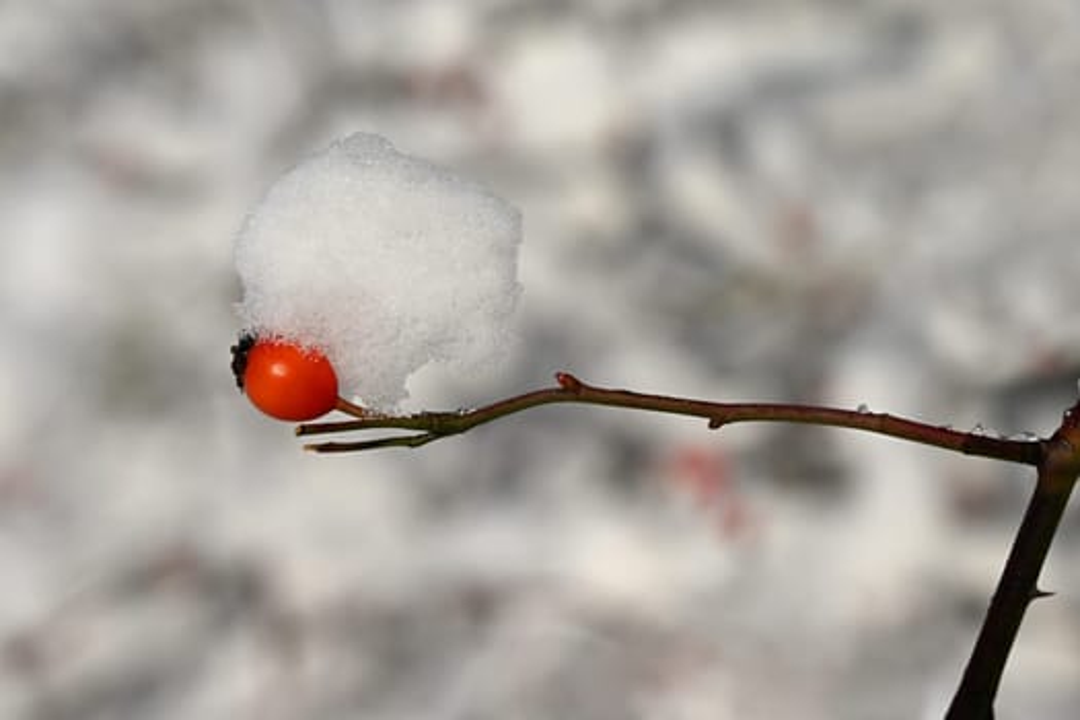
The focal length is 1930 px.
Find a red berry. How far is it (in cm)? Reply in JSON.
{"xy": [289, 381], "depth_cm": 21.0}
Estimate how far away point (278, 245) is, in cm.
21.4
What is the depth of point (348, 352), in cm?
21.5
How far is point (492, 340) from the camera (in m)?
0.218
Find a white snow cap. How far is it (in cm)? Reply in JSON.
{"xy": [381, 266], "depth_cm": 21.4}
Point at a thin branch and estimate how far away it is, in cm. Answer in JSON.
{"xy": [667, 404], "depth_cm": 20.0}
